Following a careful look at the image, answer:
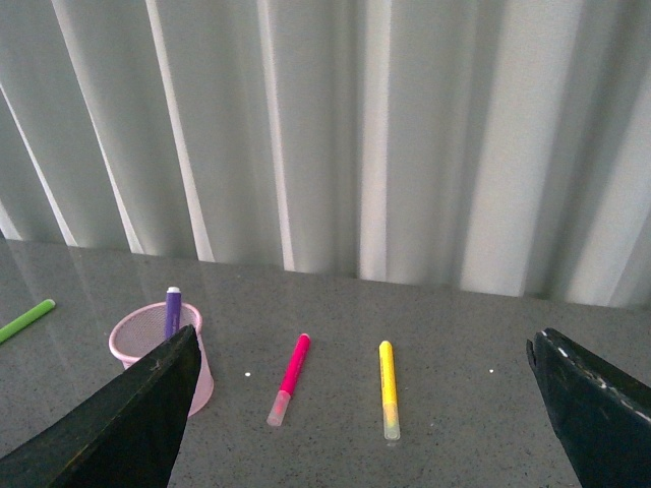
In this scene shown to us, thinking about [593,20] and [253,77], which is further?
[253,77]

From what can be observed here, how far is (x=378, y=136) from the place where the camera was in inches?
21.35

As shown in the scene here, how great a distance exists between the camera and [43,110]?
2.179 feet

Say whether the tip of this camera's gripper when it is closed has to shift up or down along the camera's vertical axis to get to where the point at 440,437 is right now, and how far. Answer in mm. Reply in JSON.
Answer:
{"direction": "down", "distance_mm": 167}

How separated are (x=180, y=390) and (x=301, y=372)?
0.416 m

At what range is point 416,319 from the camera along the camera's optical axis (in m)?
0.571

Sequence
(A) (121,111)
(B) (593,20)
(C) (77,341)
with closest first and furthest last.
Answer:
1. (B) (593,20)
2. (C) (77,341)
3. (A) (121,111)

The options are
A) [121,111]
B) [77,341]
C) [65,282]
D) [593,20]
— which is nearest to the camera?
[593,20]

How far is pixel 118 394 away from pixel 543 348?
91mm

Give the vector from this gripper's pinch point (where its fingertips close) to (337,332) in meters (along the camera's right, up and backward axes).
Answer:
(0.008, -0.092, -0.450)

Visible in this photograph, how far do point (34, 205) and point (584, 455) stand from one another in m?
0.957

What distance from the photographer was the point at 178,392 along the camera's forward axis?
0.289 feet

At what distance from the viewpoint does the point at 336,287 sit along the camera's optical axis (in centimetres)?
65.0

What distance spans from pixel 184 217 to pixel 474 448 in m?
0.595

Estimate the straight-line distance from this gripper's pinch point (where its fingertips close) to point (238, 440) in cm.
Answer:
36.6

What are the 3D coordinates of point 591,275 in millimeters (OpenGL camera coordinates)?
(386, -38, -583)

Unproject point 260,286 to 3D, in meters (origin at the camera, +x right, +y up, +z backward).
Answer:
(-0.105, -0.060, -0.657)

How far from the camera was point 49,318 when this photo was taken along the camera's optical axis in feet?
1.951

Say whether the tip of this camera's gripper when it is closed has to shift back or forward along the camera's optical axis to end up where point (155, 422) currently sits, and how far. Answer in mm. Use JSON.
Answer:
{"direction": "back", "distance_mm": 21}

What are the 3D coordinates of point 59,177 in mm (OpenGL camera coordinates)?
(-479, 129, -723)

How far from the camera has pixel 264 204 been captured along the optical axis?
0.698 metres

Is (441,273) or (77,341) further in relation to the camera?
(441,273)

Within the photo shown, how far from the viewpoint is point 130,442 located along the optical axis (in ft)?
0.236

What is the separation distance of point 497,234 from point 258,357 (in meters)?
0.371

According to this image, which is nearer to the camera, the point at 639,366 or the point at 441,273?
the point at 639,366

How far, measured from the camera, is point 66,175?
72.5 cm

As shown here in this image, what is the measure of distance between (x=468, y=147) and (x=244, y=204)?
1.216 ft
